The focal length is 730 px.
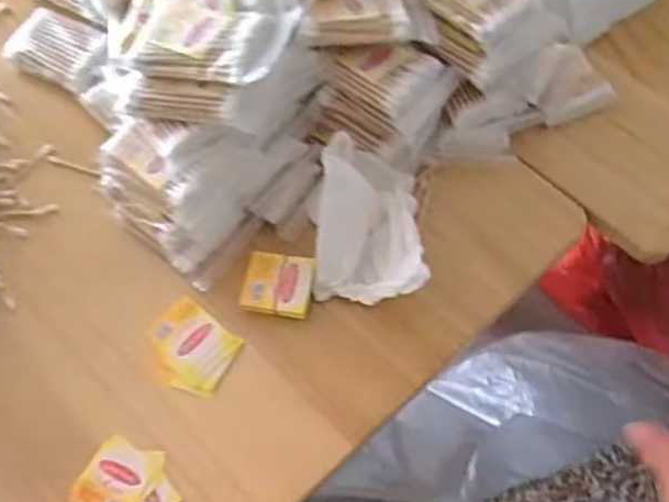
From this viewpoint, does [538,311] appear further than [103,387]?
Yes

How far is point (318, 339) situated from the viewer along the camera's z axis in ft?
1.582

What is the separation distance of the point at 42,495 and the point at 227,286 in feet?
0.581

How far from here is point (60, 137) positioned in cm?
56.5

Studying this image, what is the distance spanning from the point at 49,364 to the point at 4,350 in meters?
0.033

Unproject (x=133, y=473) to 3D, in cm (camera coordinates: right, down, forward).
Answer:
(-12.4, 13.7, 43.6)

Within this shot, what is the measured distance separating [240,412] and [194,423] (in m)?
0.029

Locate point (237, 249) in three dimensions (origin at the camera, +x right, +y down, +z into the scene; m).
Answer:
(-0.066, 0.001, 0.506)

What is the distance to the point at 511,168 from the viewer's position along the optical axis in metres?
0.530

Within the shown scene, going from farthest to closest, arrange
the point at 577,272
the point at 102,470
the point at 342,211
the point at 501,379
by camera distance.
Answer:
the point at 577,272
the point at 501,379
the point at 342,211
the point at 102,470

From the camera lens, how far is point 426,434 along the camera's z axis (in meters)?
0.859

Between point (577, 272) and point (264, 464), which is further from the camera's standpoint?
point (577, 272)

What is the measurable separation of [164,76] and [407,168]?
16.8 centimetres

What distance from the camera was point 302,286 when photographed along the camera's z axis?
47.9 cm

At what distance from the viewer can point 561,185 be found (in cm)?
53.7

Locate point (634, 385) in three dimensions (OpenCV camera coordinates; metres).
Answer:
(0.251, 0.113, 0.610)

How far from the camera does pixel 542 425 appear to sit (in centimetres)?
68.6

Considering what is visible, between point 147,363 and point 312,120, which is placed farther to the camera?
point 312,120

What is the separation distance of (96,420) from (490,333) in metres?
0.709

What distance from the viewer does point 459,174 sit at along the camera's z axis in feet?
1.733

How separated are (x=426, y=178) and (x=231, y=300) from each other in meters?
0.163

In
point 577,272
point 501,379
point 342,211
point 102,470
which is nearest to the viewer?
point 102,470

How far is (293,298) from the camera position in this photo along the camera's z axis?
0.477 meters
